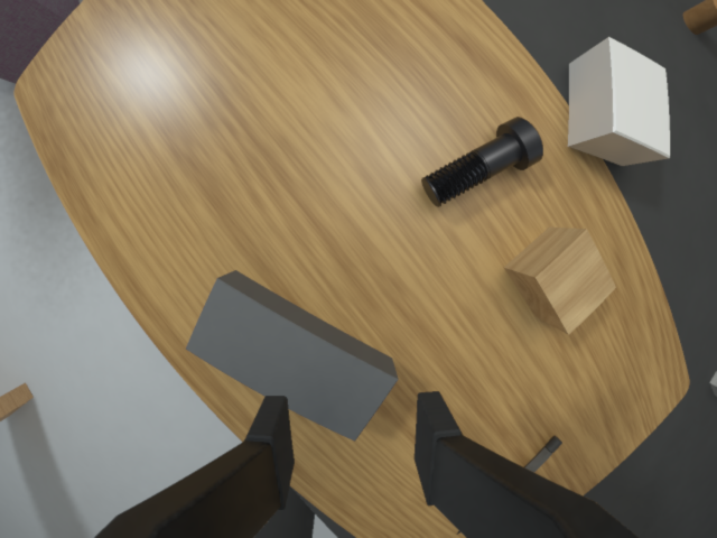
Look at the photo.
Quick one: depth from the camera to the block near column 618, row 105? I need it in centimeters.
15.3 centimeters

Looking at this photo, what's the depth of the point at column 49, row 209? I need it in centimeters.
79.8 centimeters

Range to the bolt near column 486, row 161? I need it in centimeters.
18.5 centimeters

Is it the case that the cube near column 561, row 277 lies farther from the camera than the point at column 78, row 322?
no

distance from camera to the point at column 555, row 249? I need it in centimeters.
18.3 centimeters

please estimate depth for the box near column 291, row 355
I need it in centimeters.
18.8 centimeters

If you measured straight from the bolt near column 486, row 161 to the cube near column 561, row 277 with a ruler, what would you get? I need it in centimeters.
7.7 centimeters

